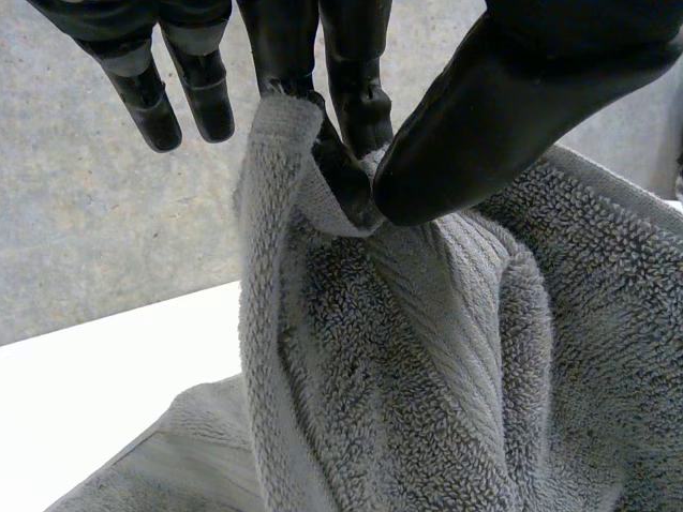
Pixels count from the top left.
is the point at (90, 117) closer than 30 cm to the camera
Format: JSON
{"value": false}

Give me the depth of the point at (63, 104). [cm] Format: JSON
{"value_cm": 54.0}

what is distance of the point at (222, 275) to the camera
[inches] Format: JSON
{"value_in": 26.5}

